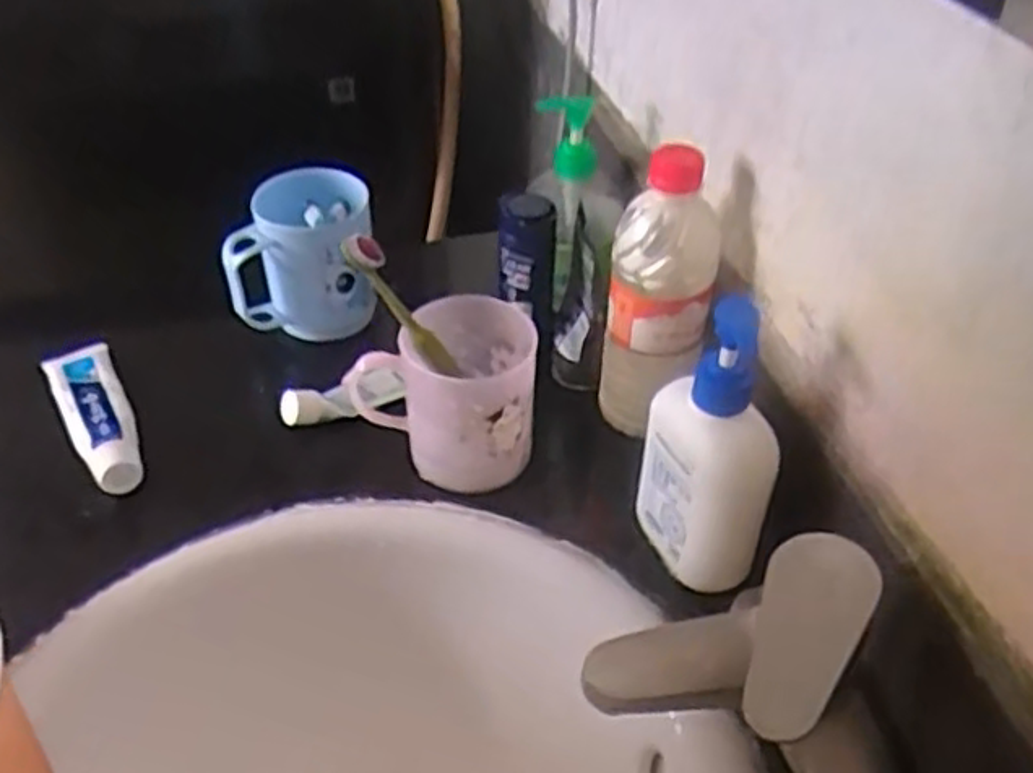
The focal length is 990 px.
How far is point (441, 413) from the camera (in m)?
0.611
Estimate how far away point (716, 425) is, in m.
0.533
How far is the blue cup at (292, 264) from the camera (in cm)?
73.9
